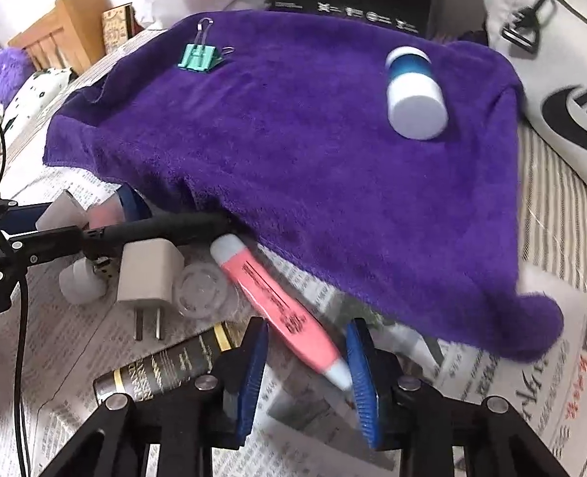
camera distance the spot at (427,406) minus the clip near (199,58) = -17 cm
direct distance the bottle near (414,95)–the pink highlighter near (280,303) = 14 cm
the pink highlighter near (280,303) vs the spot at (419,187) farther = the spot at (419,187)
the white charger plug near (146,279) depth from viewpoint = 12 cm
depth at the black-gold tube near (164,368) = 11 cm
